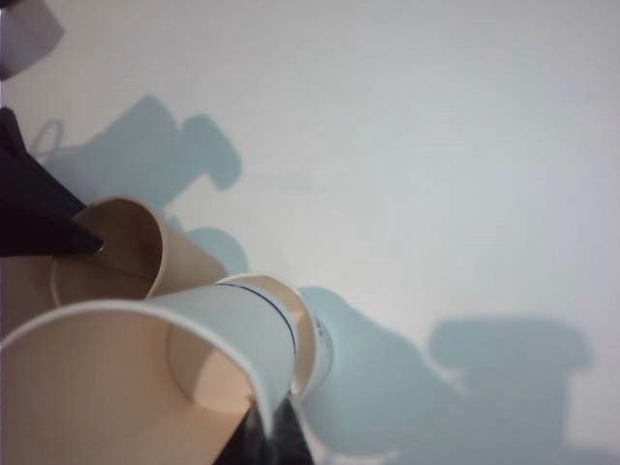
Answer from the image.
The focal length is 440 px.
Query: I want to know how far the surface at [546, 131] is from the camera. A rough figure will do.
Result: 30 cm.
Query: Compute the depth of the surface at [443, 298] in camera coordinates. A rough figure will do.
Result: 29 cm.
Query: What distance separates the surface at [258, 225] from the camera? A rough figure will do.
Result: 34 cm.
Query: What's the z-distance of the surface at [357, 86] from the camera? A rough figure will do.
Result: 35 cm.
Query: What's the distance to the surface at [127, 193] from the camera position? A rough figure will do.
Result: 38 cm.
